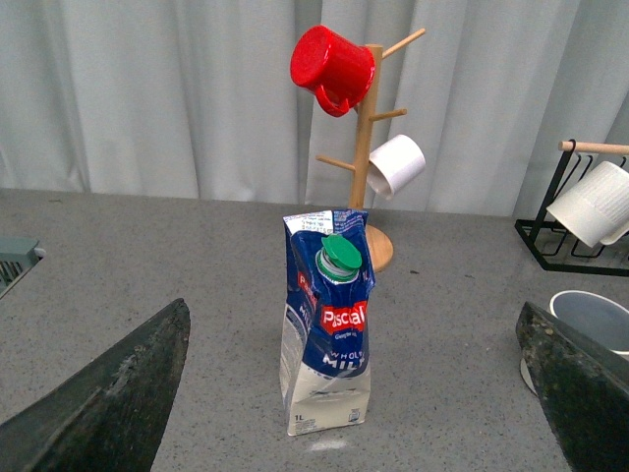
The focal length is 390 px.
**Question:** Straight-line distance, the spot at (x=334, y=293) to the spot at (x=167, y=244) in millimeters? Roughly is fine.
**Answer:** 415

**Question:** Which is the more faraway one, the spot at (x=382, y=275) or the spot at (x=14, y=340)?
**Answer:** spot at (x=382, y=275)

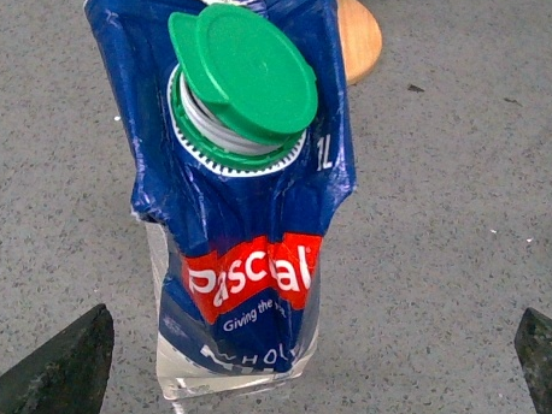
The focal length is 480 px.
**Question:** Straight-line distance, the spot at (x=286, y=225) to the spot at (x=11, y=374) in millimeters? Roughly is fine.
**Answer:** 62

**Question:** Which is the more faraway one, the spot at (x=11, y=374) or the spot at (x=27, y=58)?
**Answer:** spot at (x=27, y=58)

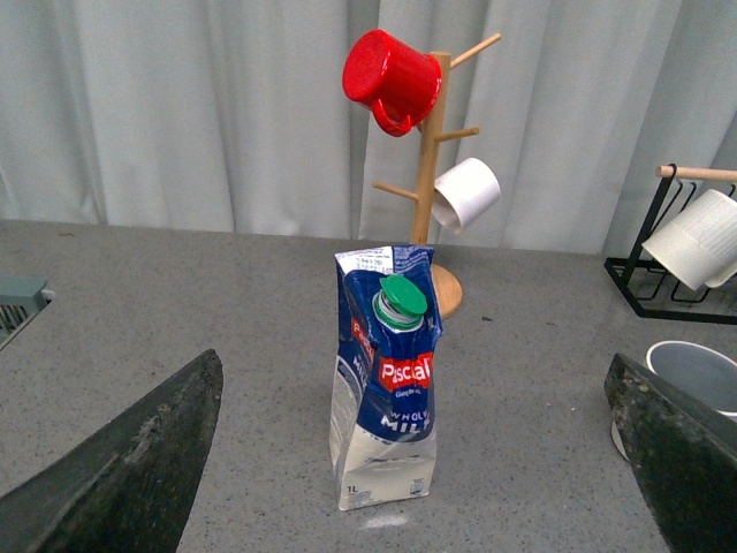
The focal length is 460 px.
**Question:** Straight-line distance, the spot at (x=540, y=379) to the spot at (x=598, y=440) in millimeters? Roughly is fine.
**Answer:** 83

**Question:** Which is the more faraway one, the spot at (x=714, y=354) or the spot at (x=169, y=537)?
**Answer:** spot at (x=714, y=354)

